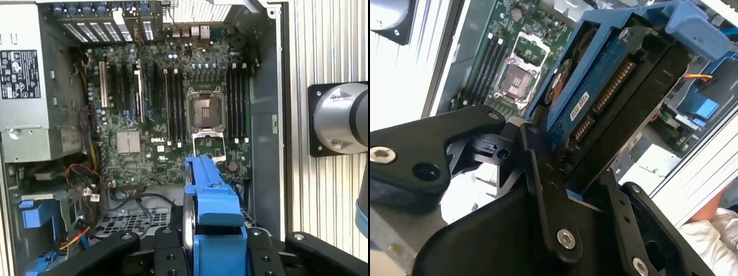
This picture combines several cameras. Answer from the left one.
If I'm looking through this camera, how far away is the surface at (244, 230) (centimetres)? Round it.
10 centimetres
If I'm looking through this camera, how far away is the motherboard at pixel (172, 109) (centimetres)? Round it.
48 centimetres
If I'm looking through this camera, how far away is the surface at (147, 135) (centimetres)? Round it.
48 centimetres
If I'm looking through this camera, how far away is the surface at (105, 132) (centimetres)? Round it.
47 centimetres
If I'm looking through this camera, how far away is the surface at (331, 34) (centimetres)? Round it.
52 centimetres
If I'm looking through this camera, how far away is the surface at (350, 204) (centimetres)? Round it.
54 centimetres
